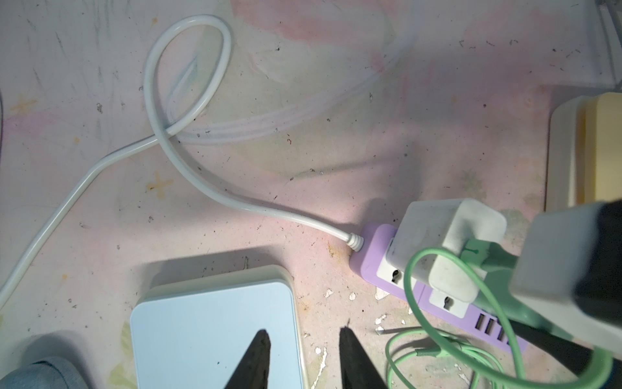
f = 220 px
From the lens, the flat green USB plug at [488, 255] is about 11 centimetres away.
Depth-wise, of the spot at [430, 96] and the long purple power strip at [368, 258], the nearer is the long purple power strip at [368, 258].
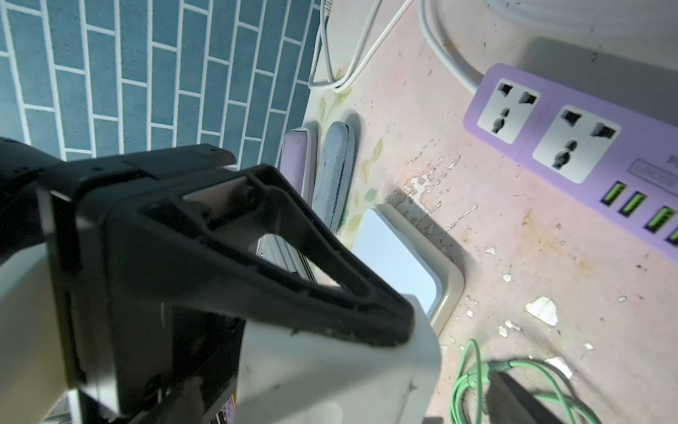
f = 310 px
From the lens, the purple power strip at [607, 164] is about 17 centimetres away.
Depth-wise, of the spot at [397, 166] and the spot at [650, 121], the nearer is the spot at [650, 121].
